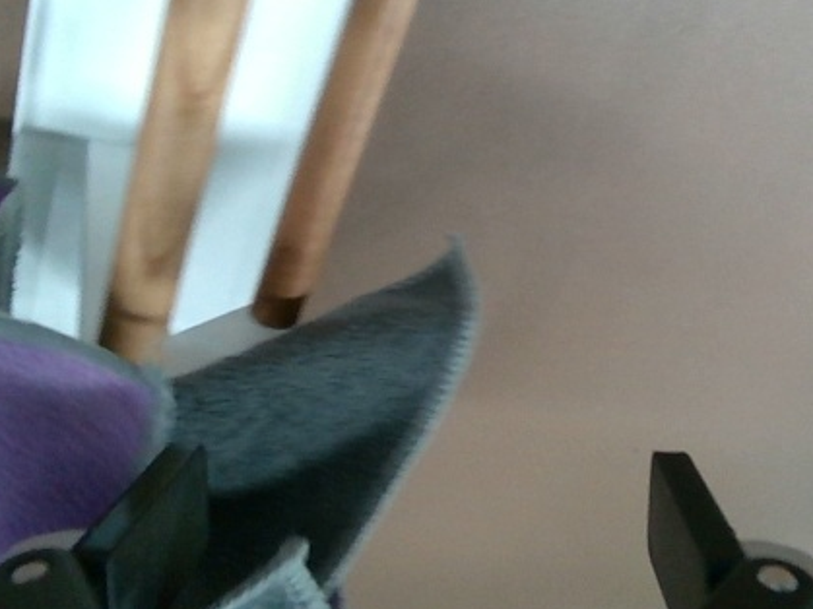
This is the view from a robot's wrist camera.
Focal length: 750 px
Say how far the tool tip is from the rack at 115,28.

19.2 cm

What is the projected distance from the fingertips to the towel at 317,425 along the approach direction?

4.6 cm

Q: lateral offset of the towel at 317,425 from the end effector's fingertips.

left by 3.5 cm

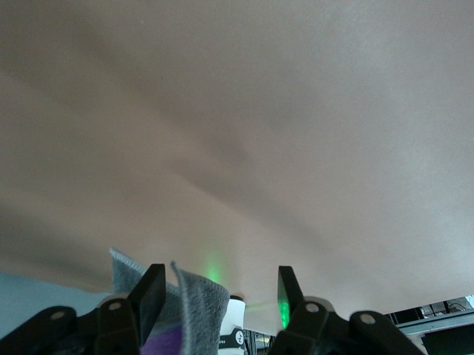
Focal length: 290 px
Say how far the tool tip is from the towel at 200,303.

2.5 cm

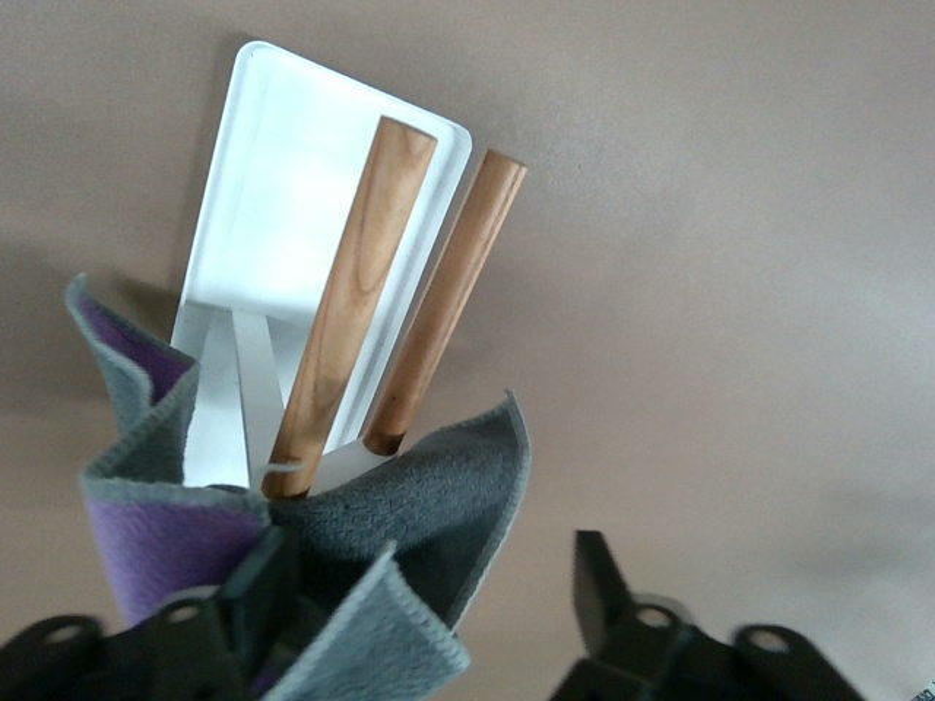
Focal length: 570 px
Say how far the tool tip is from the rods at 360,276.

8.7 cm

